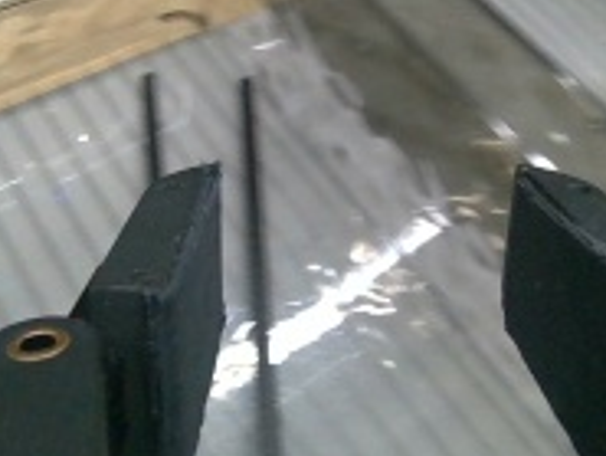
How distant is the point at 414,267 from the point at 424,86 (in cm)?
6.6

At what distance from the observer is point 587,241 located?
0.263 feet

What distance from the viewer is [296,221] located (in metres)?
0.229

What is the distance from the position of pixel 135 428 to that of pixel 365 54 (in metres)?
0.140

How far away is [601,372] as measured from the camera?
0.254ft

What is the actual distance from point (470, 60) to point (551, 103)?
28 millimetres

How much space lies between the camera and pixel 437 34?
20.0 centimetres

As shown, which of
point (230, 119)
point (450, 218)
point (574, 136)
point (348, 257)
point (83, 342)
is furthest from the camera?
point (230, 119)

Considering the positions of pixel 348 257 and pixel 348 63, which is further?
pixel 348 257

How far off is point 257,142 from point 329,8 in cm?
6.0

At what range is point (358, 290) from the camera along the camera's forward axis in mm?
219

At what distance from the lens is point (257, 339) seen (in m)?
0.208

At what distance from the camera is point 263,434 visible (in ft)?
0.641

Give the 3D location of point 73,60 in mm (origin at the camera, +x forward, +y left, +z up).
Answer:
(246, 81, 59)

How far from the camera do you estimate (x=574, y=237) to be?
0.268ft

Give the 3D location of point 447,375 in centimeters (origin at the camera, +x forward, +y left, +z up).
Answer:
(20.9, -4.2, -4.2)

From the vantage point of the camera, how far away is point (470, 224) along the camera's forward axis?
0.190 m

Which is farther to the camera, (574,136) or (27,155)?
(27,155)

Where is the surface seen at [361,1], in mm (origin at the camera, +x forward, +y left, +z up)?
(183, -16, 60)

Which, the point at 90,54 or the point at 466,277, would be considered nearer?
the point at 466,277

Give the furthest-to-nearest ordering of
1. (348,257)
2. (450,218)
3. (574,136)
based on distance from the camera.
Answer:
(348,257)
(450,218)
(574,136)

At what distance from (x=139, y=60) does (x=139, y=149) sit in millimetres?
40

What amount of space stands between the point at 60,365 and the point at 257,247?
0.515 feet
